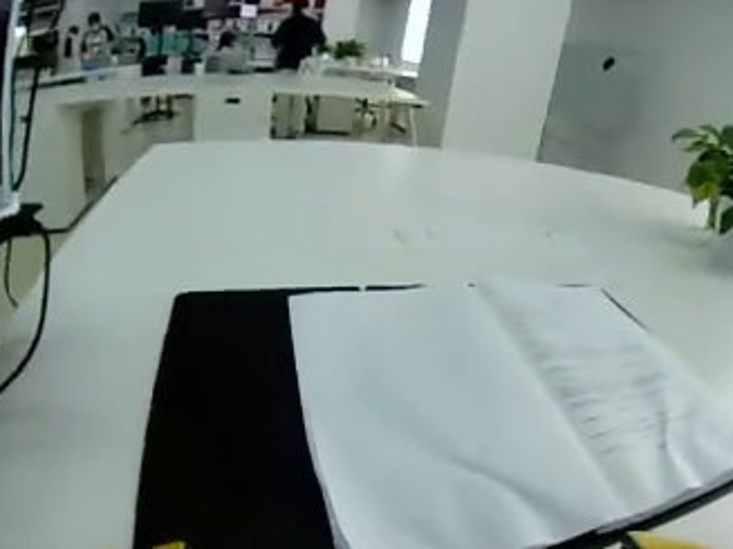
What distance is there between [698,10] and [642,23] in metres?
0.50

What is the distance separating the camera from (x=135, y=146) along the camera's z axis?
3.72 meters

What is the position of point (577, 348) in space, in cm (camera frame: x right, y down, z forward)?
(19.1, 6.4, 39.5)

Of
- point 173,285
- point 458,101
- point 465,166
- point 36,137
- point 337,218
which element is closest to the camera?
point 173,285

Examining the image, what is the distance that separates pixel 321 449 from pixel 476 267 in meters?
0.33

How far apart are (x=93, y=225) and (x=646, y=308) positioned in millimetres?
749

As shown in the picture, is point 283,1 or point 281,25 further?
point 283,1

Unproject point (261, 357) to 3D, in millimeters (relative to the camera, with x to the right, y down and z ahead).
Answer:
(-85, 65, 368)

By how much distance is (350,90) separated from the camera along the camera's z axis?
98.60 inches

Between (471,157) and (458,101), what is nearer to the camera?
(471,157)

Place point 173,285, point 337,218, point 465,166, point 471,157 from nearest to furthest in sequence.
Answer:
point 173,285 → point 337,218 → point 465,166 → point 471,157

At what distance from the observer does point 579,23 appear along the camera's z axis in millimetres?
3235

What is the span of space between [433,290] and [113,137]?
3303mm

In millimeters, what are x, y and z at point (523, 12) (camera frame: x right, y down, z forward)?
(943, -1710, 2565)

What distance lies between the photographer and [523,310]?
448 millimetres

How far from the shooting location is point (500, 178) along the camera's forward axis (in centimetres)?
99.6

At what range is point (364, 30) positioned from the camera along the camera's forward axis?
6.45m

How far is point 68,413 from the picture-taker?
0.941 feet

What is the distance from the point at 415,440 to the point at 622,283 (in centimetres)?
42.9

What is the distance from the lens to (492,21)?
256.4 cm

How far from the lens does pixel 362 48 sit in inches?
205.98

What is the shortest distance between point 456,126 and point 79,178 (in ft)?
7.67

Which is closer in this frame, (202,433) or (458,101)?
(202,433)
